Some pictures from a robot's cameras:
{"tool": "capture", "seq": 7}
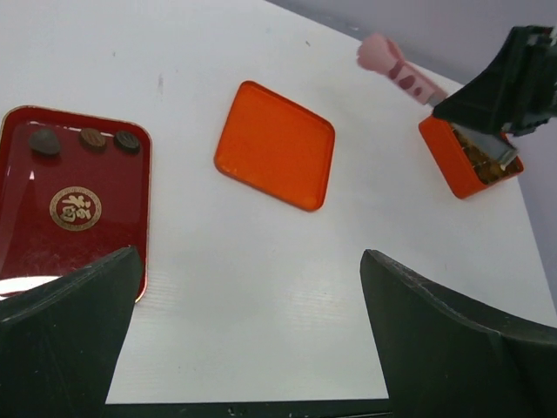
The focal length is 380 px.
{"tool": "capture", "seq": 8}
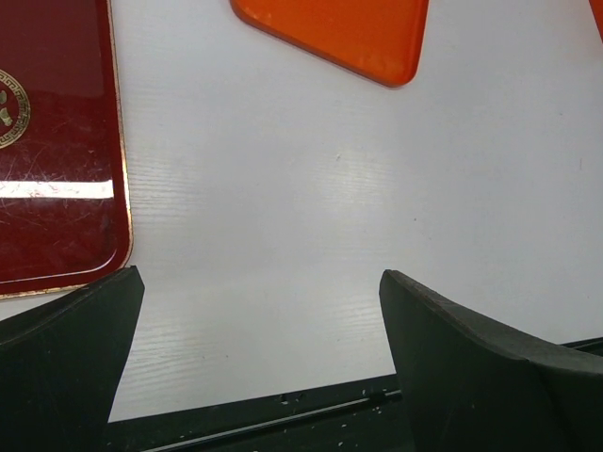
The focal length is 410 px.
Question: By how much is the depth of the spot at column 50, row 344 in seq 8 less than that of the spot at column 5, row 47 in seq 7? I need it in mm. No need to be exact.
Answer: 381 mm

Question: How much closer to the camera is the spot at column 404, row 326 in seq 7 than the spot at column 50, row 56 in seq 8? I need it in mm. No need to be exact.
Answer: 153 mm

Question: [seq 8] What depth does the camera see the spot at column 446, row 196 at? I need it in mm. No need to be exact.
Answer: 412 mm

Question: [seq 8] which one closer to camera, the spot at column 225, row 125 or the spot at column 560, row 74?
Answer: The spot at column 225, row 125

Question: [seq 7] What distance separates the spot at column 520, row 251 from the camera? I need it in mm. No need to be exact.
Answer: 809 mm

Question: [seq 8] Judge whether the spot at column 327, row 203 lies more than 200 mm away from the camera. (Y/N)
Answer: Y

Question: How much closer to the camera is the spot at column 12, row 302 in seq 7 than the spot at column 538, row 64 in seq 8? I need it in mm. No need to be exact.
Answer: 400 mm

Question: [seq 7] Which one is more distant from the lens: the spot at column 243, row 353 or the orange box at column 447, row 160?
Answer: The orange box at column 447, row 160

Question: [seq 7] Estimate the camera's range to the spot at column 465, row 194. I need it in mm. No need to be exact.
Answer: 764 mm

